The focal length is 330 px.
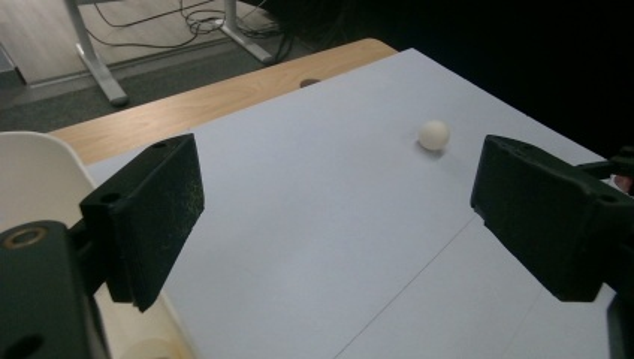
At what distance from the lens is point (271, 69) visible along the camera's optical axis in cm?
56.4

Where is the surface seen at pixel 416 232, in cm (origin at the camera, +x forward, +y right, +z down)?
(34.7, 10.7, 5.7)

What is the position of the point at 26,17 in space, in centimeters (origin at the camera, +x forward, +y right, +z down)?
(182.7, -164.2, -91.8)

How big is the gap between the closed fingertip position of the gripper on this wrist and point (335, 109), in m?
0.379

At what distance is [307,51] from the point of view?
1999mm

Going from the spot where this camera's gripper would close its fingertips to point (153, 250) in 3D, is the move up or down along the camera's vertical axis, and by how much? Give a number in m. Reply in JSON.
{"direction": "down", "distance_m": 0.021}

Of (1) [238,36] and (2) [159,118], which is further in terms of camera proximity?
(1) [238,36]

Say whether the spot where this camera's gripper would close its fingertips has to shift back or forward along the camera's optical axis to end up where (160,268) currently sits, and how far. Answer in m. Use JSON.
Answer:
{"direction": "back", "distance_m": 0.031}

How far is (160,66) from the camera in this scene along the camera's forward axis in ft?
5.586

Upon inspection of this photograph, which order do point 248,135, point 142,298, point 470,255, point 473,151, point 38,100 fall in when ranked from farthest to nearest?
point 38,100 → point 473,151 → point 248,135 → point 470,255 → point 142,298

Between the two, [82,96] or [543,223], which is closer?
[543,223]

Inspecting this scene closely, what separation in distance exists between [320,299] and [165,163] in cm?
23.1

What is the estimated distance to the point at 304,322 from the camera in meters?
0.264

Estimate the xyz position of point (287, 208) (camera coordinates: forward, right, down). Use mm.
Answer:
(339, -30, 30)

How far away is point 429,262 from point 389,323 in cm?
8.1

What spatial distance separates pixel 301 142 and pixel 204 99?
0.177 meters

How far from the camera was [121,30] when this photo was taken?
1879mm

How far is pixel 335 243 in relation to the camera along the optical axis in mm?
321

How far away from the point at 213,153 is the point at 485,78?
117.3 cm

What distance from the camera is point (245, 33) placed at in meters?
2.074

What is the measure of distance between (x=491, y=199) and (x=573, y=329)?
0.312m

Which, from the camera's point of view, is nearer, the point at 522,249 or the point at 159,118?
the point at 522,249

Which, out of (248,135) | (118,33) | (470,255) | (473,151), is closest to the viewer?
(470,255)

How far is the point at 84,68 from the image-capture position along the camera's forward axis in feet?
5.241

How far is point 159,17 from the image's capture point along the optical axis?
206.5 centimetres

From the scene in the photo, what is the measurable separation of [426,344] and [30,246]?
0.283 metres

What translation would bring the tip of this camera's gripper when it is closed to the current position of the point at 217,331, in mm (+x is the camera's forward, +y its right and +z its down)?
(140, -81, 121)
